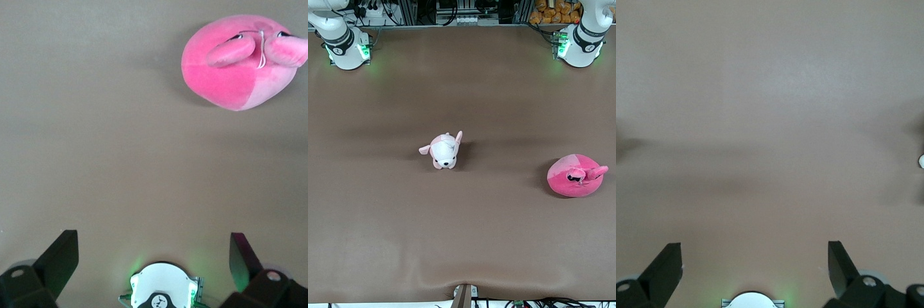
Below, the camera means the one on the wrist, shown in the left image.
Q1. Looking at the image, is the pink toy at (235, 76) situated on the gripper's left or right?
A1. Right.

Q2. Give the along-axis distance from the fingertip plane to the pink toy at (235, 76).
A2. 20.3 centimetres.

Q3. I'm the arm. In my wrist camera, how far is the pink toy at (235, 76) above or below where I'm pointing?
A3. Up 14.8 centimetres.

